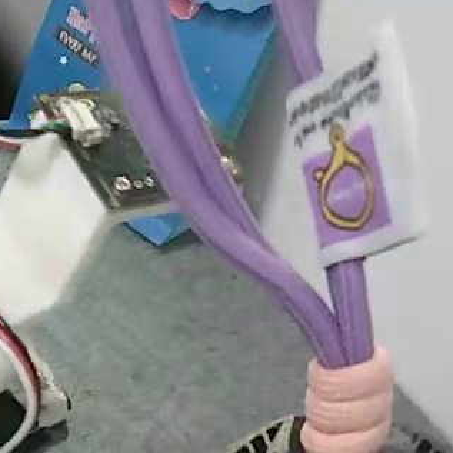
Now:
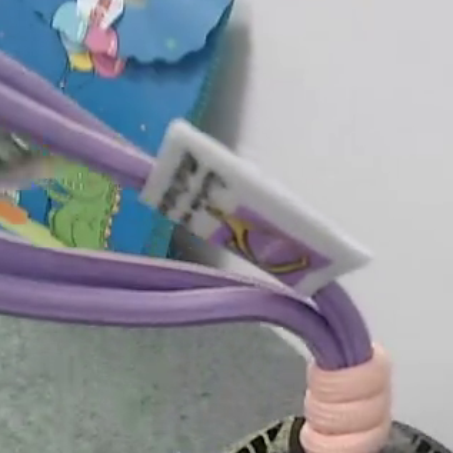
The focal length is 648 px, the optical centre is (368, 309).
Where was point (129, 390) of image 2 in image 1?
[158, 311]
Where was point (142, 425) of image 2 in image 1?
[168, 344]
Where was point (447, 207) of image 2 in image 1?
out of view
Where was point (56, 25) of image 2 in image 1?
out of view
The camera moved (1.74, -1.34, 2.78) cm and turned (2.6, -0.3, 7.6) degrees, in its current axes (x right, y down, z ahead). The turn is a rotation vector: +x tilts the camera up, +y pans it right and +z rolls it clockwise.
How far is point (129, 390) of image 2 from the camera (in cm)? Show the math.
In image 1: (158, 311)
Lens distortion: small
Corrected for the turn = (158, 311) rotated by (-2.6, 0.3, -7.6) degrees = (165, 368)
Parallax in x = 165 - 129 = 36 px
Pixels from centre = 165 - 368 = -203 px
Depth = (focal length * move right - pixels from centre * move ahead) / parallax = (648 * 1.74 - (-203) * 2.78) / 36 = (1127.52 - (-564.34)) / 36 = 1691.86 / 36 = 47.0 cm
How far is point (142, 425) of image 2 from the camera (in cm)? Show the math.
In image 1: (168, 344)
Lens distortion: small
Corrected for the turn = (168, 344) rotated by (-2.6, 0.3, -7.6) degrees = (179, 399)
Parallax in x = 179 - 142 = 37 px
Pixels from centre = 179 - 368 = -189 px
Depth = (focal length * move right - pixels from centre * move ahead) / parallax = (648 * 1.74 - (-189) * 2.78) / 37 = (1127.52 - (-525.42)) / 37 = 1652.94 / 37 = 44.7 cm
